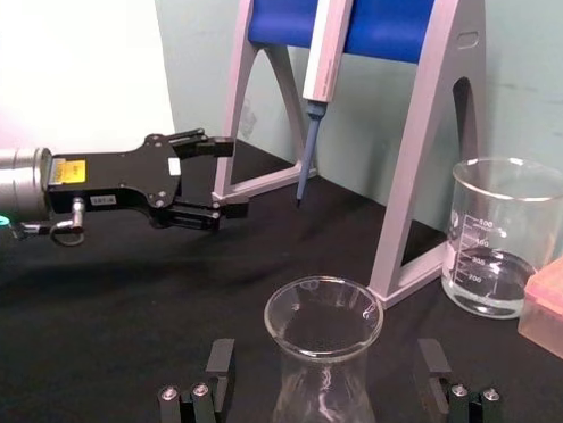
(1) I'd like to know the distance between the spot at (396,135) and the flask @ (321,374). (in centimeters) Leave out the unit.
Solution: 41.4
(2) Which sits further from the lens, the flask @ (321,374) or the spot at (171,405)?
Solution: flask @ (321,374)
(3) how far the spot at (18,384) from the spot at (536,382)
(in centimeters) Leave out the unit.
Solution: 37.7
